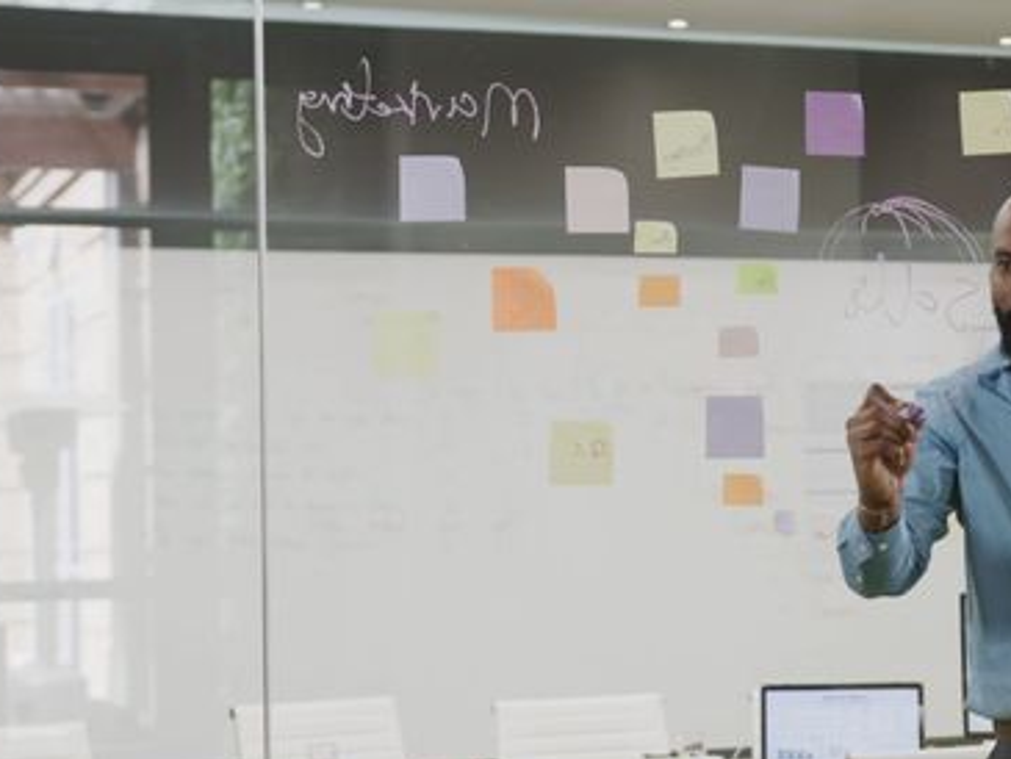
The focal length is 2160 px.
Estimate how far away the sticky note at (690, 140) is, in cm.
370.5
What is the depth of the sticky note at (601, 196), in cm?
366.2
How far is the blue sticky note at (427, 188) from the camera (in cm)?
360.5
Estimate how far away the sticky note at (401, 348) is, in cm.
361.3
